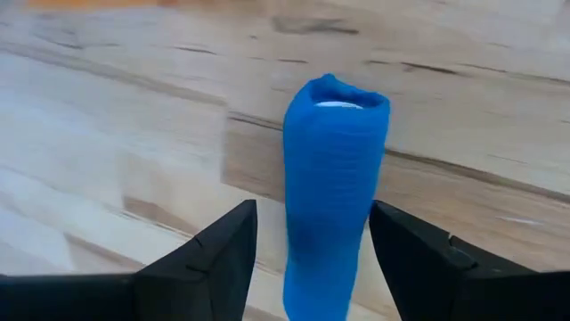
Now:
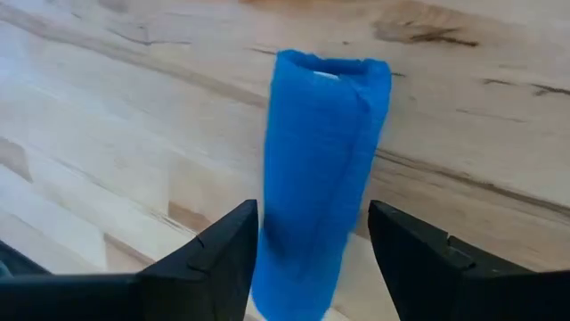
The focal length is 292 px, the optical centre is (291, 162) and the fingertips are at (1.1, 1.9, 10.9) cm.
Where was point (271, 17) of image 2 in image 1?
[188, 18]
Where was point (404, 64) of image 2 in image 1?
[304, 51]
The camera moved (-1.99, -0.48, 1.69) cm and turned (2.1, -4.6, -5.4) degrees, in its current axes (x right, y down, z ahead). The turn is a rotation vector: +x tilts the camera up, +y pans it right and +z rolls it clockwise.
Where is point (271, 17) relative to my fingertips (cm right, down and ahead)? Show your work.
In image 1: (188, 18)
Lens distortion: small
Corrected for the turn = (188, 18) rotated by (-2.1, 4.6, 5.4) degrees = (228, 27)
Parallax in x = 228 - 271 = -43 px
Pixels from centre = 228 - 291 = -63 px
Depth = (focal length · move right - pixels from centre · move ahead) / parallax = (292 · (-1.99) - (-63) · 1.69) / (-43) = (-581.08 - (-106.47)) / (-43) = -474.61 / (-43) = 11.0 cm
Right of the camera = (x - centre x) · depth / focal length = (271 - 291) · 11.0 / 292 = -0.8 cm
Down from the camera = (y - centre y) · depth / focal length = (17 - 162) · 11.0 / 292 = -5.5 cm
Offset = (right, down, depth) - fingertips = (-0.8, -5.5, 11.0) - (1.1, 1.9, 10.9) = (-1.9, -7.4, 0.1) cm
Would closing now pinch that exact spot? no
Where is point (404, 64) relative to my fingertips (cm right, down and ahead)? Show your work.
In image 1: (304, 51)
Lens distortion: small
Corrected for the turn = (304, 51) rotated by (-2.1, 4.6, 5.4) degrees = (337, 65)
Parallax in x = 337 - 404 = -67 px
Pixels from centre = 337 - 291 = 46 px
Depth = (focal length · move right - pixels from centre · move ahead) / parallax = (292 · (-1.99) - 46 · 1.69) / (-67) = (-581.08 - 77.74) / (-67) = -658.82 / (-67) = 9.8 cm
Right of the camera = (x - centre x) · depth / focal length = (404 - 291) · 9.8 / 292 = 3.8 cm
Down from the camera = (y - centre y) · depth / focal length = (64 - 162) · 9.8 / 292 = -3.3 cm
Offset = (right, down, depth) - fingertips = (3.8, -3.3, 9.8) - (1.1, 1.9, 10.9) = (2.7, -5.2, -1.1) cm
Would closing now pinch that exact spot? no
